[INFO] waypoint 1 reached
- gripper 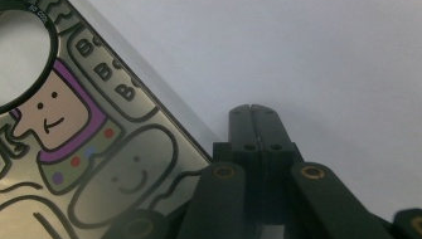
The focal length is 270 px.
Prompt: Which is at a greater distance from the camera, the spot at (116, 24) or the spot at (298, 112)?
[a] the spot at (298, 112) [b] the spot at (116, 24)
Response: [b]

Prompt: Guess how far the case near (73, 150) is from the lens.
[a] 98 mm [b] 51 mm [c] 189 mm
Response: [a]

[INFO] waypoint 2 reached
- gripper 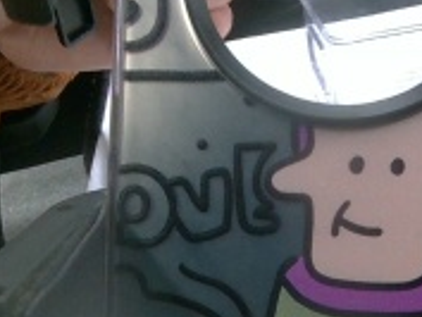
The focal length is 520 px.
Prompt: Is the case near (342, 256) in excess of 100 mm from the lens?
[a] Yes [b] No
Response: [b]

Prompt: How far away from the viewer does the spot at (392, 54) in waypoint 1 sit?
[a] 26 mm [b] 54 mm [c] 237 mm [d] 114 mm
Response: [d]

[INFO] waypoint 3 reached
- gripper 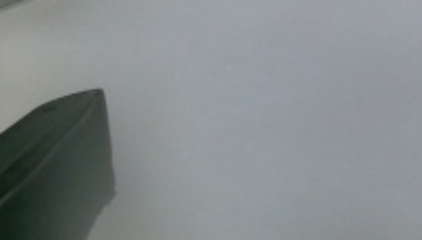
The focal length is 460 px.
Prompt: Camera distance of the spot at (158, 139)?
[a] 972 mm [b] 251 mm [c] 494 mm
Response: [b]

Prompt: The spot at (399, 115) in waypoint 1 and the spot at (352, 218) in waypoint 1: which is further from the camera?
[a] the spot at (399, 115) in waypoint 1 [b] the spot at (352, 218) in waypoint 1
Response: [a]

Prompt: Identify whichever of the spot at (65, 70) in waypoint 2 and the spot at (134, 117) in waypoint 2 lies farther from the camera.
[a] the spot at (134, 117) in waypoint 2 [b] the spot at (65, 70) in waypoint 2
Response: [b]

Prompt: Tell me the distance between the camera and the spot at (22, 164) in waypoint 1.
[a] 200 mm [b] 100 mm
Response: [b]

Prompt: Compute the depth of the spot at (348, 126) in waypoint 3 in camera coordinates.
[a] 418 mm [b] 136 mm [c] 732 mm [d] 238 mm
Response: [d]

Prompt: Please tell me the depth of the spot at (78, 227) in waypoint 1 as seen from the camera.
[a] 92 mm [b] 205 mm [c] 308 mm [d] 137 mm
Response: [a]

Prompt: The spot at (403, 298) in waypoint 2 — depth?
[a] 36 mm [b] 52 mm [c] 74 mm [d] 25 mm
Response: [c]

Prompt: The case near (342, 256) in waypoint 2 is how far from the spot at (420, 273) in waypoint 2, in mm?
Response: 12 mm.

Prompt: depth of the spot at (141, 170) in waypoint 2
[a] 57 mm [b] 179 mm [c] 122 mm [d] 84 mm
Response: [d]

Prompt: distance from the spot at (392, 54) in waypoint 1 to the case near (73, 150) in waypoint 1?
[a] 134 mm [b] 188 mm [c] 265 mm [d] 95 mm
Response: [a]

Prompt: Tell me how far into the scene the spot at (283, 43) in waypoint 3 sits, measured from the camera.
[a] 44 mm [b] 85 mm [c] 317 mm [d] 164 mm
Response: [c]

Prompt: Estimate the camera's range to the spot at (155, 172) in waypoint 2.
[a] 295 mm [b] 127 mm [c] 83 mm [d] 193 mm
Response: [c]

